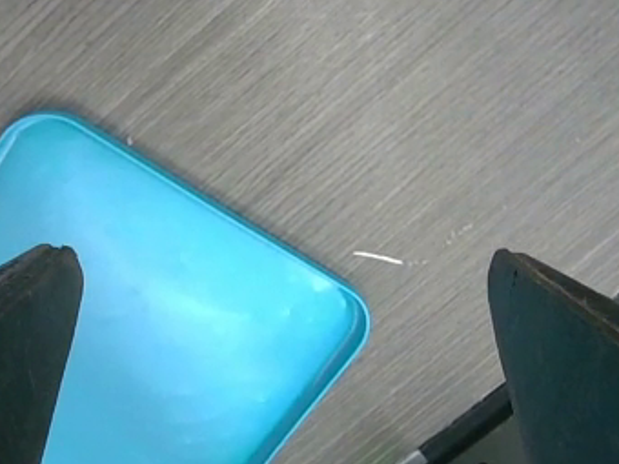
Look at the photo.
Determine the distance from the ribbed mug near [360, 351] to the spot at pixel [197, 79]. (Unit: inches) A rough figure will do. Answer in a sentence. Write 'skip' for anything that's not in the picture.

skip

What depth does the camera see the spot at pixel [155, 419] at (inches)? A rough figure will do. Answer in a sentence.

The spot at pixel [155, 419] sits 14 inches from the camera.

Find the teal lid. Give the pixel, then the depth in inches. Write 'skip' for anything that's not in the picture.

[133, 333], 13 inches

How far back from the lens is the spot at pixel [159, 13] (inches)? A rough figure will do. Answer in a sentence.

The spot at pixel [159, 13] appears at a camera distance of 11 inches.

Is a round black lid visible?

No

